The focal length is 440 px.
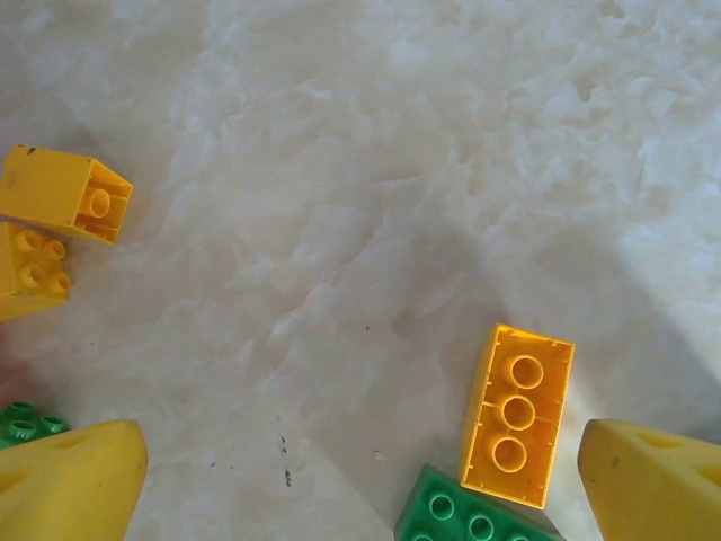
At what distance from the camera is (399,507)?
187mm

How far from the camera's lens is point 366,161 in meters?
0.217

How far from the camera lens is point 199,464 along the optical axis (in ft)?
0.634

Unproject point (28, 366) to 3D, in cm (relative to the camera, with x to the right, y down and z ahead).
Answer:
(-15.5, 4.3, 20.4)

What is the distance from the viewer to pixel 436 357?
0.651ft

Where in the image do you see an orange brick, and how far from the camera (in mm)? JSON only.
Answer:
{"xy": [516, 416], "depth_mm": 175}

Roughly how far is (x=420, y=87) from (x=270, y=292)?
127 mm

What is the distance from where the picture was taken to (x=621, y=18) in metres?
0.227

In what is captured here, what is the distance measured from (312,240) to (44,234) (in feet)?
0.419

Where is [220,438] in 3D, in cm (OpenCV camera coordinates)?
(-6.2, 7.2, 19.5)

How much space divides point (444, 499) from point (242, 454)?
88mm

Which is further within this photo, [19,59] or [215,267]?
[19,59]

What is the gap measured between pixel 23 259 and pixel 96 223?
0.033 meters

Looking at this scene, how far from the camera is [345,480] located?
0.190 meters

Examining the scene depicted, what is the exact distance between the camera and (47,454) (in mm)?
74

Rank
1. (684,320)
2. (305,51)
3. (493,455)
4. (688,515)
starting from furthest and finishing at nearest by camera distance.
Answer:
1. (305,51)
2. (684,320)
3. (493,455)
4. (688,515)

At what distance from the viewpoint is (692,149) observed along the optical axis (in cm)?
21.2

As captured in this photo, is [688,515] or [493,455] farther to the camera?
[493,455]
